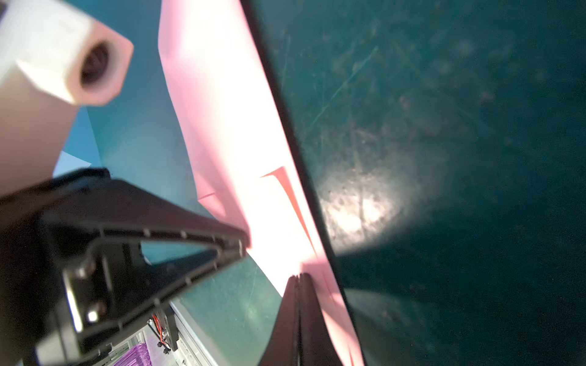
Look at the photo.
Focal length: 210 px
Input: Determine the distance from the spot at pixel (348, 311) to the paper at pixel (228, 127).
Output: About 9.6 centimetres, straight-line.
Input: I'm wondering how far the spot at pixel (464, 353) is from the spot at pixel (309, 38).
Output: It comes to 10.1 centimetres.
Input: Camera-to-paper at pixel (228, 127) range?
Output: About 10.6 centimetres.
